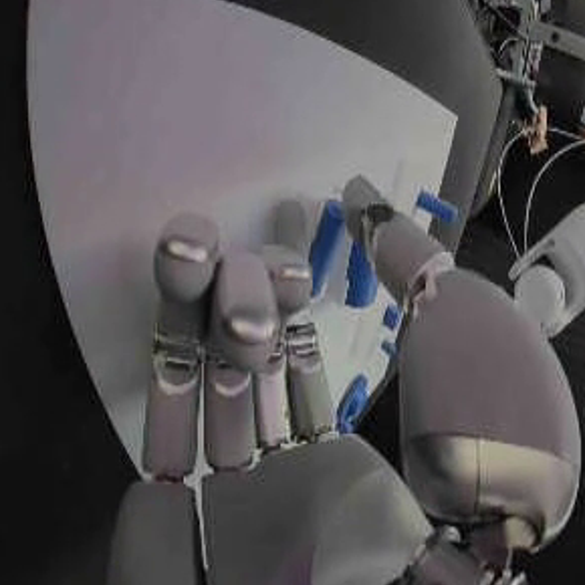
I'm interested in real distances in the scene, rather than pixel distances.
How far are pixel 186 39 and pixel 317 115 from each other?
75 millimetres

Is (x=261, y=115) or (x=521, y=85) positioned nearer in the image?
(x=261, y=115)

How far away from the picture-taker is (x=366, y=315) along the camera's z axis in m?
0.280

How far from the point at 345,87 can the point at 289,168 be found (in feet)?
0.174

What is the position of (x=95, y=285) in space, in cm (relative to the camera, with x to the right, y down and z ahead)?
(-7.4, -0.1, 8.9)

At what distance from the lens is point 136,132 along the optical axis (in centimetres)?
7.9

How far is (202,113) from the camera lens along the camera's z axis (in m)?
0.093

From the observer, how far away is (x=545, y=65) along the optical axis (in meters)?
0.626

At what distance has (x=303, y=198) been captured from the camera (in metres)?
0.149

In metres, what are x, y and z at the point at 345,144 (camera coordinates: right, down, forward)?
(0.031, -0.073, 0.155)

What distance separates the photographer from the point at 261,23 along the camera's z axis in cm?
9.0

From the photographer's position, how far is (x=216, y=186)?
4.33 inches

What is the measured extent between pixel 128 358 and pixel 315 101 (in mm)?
132

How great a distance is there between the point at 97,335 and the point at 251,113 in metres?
0.096

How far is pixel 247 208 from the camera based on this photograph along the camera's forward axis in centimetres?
12.6

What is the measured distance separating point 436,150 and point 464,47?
11.8 centimetres

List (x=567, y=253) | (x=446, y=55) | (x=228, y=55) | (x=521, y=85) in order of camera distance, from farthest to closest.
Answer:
(x=521, y=85), (x=567, y=253), (x=446, y=55), (x=228, y=55)

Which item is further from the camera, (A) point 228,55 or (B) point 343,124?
(B) point 343,124

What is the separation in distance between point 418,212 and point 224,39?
0.853 feet

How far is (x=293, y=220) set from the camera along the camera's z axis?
0.491 ft

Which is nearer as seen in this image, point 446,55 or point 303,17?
point 303,17

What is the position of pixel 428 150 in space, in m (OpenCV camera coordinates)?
(0.142, -0.122, 0.248)

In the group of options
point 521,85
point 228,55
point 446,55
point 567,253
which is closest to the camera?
point 228,55
